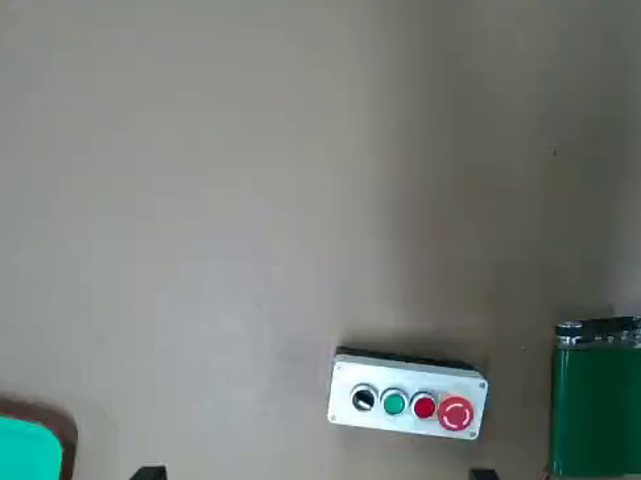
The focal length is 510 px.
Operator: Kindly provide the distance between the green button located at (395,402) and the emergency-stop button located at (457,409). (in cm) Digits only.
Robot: 6.6
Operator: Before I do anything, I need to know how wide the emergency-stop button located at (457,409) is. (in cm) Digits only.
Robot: 3.7
